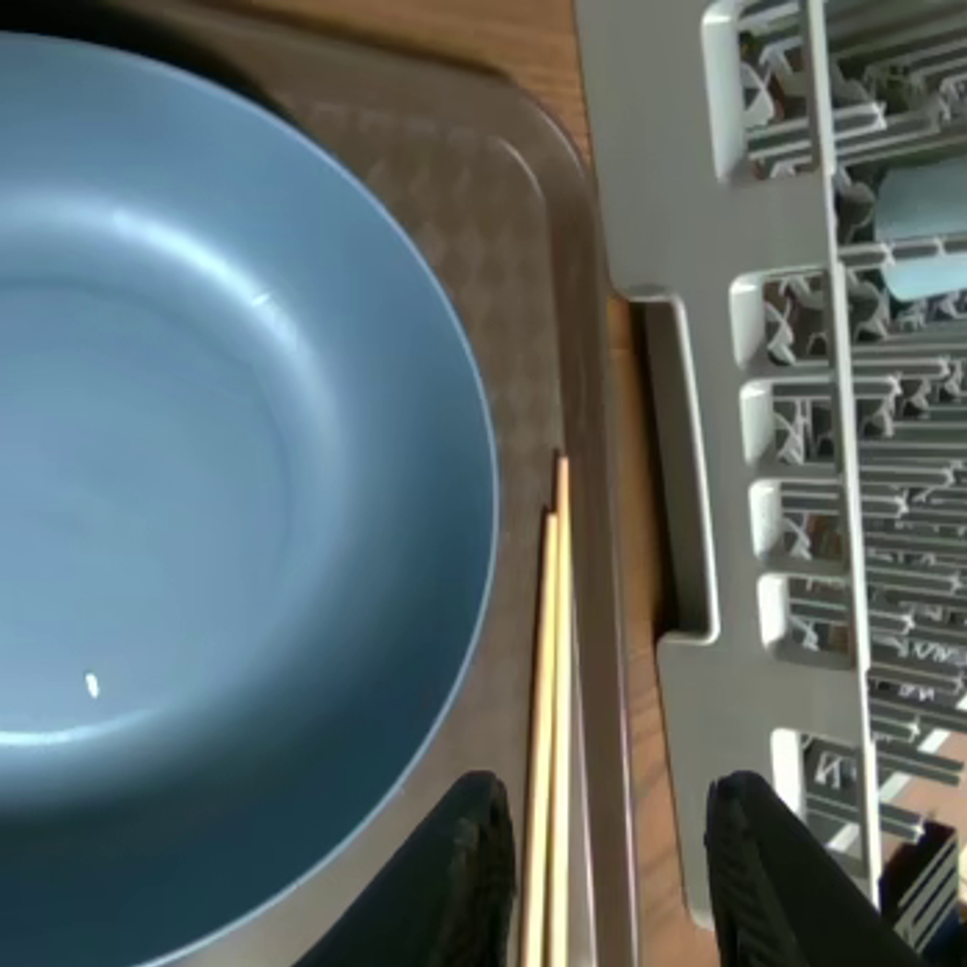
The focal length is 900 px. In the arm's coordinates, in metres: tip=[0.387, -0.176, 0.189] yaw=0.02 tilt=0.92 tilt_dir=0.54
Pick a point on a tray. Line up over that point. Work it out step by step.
Tray: pixel (436, 134)
Going straight down, the gripper lands at: (26, 605)
Error right in the picture: about 0.123 m
Error up in the picture: about 0.146 m
Picture right, in the arm's axes = (cos(yaw), sin(yaw)) = (cos(0.02), sin(0.02)) = (1.000, 0.020)
Picture up, in the arm's axes = (-sin(yaw), cos(yaw)) = (-0.020, 1.000)
Move = error right * picture right + error up * picture up = 0.123 * (1.000, 0.020) + 0.146 * (-0.020, 1.000) = (0.120, 0.148) m
New position = tip + move = (0.387, -0.176) + (0.120, 0.148) = (0.507, -0.028) m
Distance to move = sqrt(0.120^2 + 0.148^2) = 0.191 m
Lined up already (within 0.02 m)? 0.191 >= 0.02, so no
